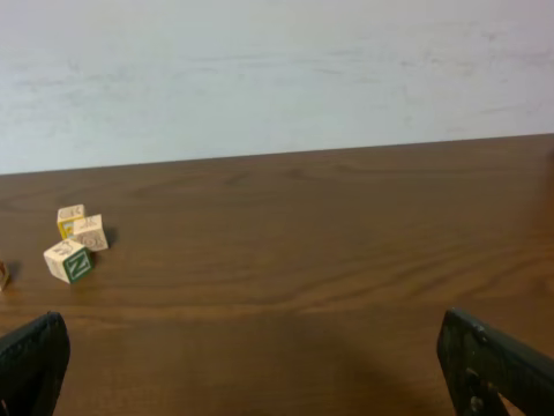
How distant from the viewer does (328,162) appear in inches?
23.01

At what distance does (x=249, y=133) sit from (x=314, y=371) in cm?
40.0

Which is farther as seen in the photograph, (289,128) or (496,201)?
(289,128)

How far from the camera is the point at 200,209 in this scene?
47.0 centimetres

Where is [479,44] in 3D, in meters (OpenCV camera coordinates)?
(0.295, -0.240, 0.570)

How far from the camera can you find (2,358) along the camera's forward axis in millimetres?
67

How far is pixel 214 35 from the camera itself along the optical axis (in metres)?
0.508

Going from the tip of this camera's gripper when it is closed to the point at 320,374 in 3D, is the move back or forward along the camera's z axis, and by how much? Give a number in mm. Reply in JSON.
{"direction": "forward", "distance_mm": 176}

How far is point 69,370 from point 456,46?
2.051ft

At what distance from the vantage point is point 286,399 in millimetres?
255

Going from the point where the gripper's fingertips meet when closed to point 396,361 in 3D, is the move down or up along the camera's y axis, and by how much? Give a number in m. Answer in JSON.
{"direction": "down", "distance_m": 0.077}

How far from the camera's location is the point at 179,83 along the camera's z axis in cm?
53.5

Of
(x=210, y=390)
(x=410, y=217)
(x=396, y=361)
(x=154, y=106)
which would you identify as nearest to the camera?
(x=210, y=390)

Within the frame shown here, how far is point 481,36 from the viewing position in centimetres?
56.4

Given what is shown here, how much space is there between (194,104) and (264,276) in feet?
1.031

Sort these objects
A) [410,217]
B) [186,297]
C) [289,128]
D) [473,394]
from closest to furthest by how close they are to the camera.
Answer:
[473,394]
[186,297]
[410,217]
[289,128]

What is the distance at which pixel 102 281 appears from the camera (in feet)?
1.166

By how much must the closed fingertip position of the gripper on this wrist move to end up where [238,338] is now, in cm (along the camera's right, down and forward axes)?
(-2.3, 7.0, 20.4)

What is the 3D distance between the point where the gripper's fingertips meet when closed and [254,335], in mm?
218

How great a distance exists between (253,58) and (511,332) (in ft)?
1.446

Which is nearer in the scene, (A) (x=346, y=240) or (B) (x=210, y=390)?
(B) (x=210, y=390)

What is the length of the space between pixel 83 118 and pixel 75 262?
283mm

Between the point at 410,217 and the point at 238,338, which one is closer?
the point at 238,338

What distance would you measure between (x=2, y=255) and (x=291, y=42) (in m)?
0.455

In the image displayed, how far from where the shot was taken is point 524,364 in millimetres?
71

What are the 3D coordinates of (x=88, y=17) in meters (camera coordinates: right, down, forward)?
(-0.252, -0.253, 0.475)

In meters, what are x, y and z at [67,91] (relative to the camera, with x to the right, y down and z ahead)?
(-0.305, -0.169, 0.519)
